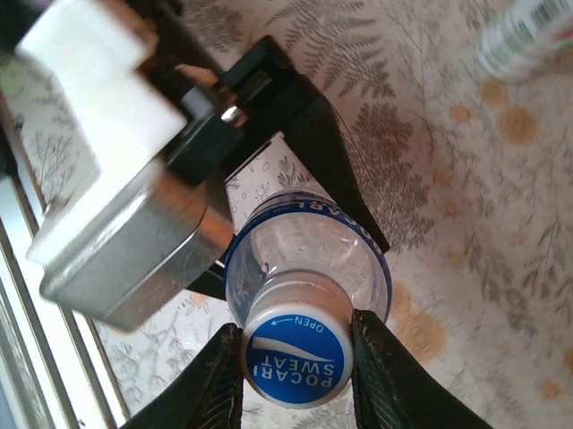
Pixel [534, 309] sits 310 mm from the camera.
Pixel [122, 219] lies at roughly 69 mm from the camera.
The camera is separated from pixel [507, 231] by 318 mm.
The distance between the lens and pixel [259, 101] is 125 mm.
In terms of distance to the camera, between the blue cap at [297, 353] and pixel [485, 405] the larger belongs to pixel [485, 405].
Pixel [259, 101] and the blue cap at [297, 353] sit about 86 mm from each other.
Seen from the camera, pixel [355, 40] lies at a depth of 341 mm.
